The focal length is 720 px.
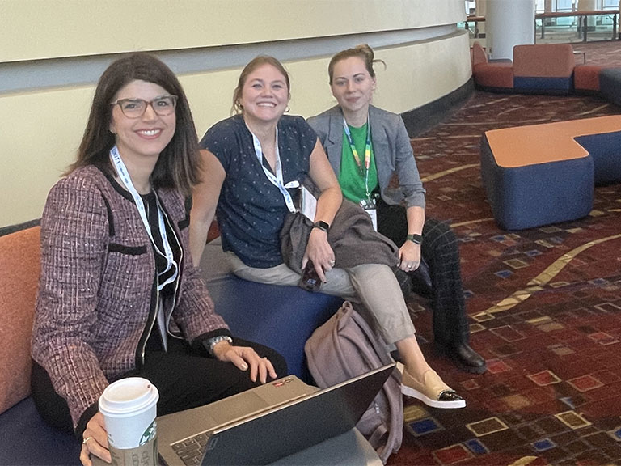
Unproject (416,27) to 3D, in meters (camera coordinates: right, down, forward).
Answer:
(1.23, -2.37, 8.29)

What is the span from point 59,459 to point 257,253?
117 cm

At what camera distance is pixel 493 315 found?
11.1 ft

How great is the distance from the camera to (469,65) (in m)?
11.3

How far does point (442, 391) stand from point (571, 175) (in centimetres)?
261

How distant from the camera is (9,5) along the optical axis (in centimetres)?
305

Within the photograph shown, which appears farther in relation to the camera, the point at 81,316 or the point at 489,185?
the point at 489,185

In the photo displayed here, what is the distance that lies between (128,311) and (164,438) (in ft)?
1.41

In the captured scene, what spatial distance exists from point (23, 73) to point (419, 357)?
2.18 m

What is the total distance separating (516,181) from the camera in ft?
14.5

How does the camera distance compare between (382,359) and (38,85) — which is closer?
(382,359)

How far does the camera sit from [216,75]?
4.35 m

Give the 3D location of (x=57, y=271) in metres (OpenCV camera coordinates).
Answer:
(-0.60, 0.09, 1.68)

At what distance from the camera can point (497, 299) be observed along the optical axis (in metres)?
3.54

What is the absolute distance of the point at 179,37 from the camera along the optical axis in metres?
4.04

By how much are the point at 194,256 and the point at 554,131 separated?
3702mm

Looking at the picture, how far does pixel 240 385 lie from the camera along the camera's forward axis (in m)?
1.88

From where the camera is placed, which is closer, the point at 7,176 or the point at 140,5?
the point at 7,176

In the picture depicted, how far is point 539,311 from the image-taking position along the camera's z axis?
11.1 ft

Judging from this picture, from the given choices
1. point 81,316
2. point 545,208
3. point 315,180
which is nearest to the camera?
point 81,316

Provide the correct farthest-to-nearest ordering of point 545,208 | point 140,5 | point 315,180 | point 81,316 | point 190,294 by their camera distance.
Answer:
point 545,208
point 140,5
point 315,180
point 190,294
point 81,316

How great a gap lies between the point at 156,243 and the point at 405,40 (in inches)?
266

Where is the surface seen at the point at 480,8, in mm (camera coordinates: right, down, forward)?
(5522, -7282, 23277)
